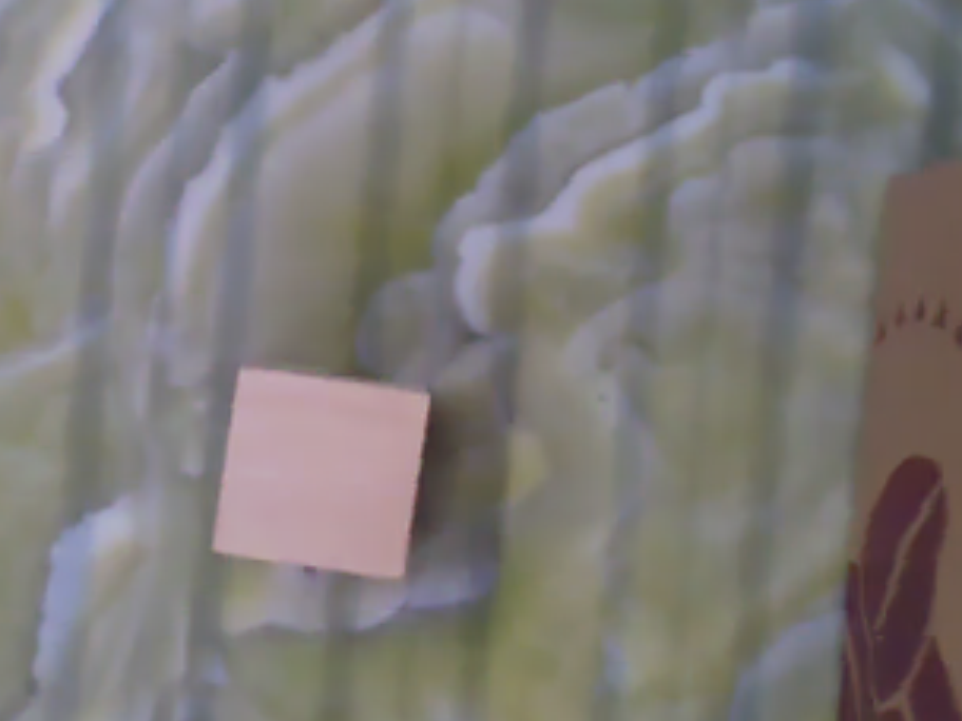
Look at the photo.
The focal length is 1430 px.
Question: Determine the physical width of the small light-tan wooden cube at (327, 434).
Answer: Roughly 2.0 inches

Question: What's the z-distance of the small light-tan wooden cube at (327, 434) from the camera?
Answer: Roughly 14.4 inches

